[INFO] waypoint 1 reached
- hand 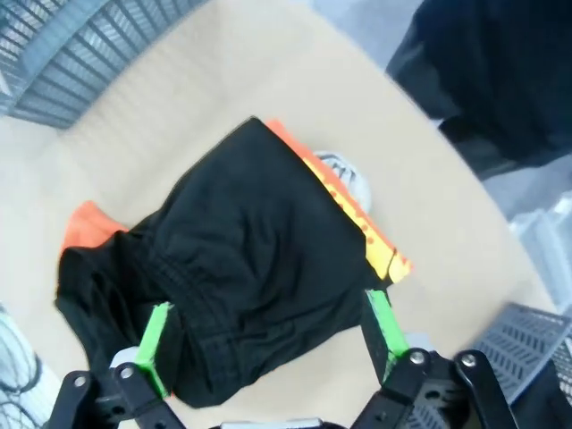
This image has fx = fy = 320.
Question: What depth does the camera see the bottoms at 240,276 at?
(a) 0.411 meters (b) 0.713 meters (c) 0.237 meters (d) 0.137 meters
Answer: c

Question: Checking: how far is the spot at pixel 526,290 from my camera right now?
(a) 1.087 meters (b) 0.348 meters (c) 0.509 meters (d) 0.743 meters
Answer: b

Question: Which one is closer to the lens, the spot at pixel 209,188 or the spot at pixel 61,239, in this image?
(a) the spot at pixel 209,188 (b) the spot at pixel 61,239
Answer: a

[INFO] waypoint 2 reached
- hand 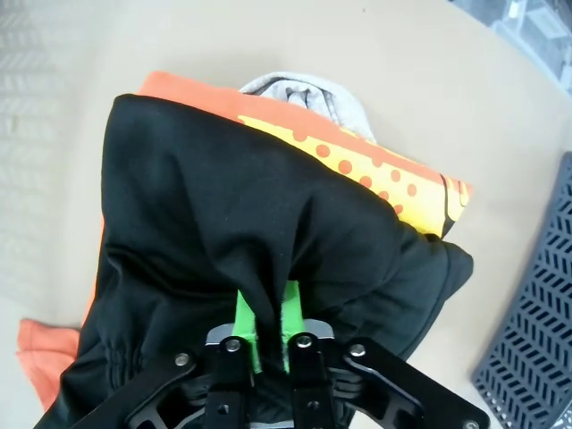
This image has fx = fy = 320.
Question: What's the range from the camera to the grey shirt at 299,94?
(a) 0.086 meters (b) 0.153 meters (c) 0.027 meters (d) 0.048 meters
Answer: b

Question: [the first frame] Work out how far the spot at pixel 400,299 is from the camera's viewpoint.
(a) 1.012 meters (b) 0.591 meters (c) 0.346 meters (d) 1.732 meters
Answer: c

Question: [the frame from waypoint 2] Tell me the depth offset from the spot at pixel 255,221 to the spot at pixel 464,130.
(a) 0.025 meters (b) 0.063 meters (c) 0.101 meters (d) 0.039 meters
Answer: c

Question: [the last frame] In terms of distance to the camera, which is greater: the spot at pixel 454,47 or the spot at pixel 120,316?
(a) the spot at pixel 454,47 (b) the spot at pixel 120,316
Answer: a

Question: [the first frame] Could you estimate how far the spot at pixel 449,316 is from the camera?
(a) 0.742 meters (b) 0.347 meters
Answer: b

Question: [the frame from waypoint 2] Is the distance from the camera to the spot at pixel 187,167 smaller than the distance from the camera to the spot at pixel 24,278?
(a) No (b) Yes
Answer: b

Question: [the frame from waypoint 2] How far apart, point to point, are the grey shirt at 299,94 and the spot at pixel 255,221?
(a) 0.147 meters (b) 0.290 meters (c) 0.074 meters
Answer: c

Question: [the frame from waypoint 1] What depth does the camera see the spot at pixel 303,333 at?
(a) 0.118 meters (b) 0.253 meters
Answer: b

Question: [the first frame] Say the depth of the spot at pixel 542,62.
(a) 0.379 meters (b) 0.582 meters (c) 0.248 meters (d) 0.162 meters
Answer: c

